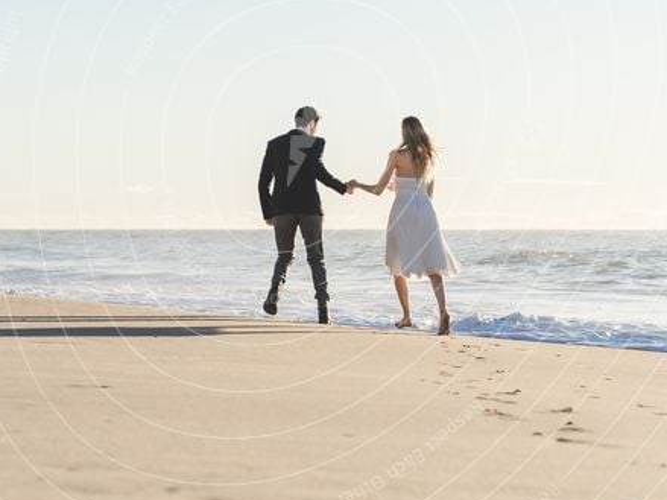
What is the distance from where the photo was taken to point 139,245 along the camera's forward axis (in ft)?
177

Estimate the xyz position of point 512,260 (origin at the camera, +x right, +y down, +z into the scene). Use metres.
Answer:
(4.94, 0.28, 30.36)

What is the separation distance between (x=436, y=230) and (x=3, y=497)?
8.39 meters

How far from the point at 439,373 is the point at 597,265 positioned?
769 inches

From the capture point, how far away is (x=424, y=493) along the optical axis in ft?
15.9

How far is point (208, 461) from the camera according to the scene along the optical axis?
17.1ft

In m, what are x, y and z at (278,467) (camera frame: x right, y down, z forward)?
(-0.26, 1.01, 5.18)

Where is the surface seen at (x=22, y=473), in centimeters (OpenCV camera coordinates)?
(-135, 97, 478)

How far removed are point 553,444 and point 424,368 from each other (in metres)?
2.90

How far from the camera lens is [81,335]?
33.6 ft

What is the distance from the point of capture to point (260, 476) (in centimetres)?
499

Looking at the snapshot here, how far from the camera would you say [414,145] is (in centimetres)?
1247

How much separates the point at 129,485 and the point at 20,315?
27.1 feet

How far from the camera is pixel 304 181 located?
498 inches

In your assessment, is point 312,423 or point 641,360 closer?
point 312,423

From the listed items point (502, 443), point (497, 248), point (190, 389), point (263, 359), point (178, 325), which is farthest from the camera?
point (497, 248)

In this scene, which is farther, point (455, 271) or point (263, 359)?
point (455, 271)

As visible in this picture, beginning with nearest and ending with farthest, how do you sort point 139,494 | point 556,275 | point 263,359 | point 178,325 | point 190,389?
point 139,494 → point 190,389 → point 263,359 → point 178,325 → point 556,275

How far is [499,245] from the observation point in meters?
40.1

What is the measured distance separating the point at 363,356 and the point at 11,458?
15.8 ft

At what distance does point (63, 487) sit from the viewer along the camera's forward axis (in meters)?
4.59

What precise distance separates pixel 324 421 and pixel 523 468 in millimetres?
1383

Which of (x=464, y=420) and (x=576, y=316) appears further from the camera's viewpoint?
(x=576, y=316)
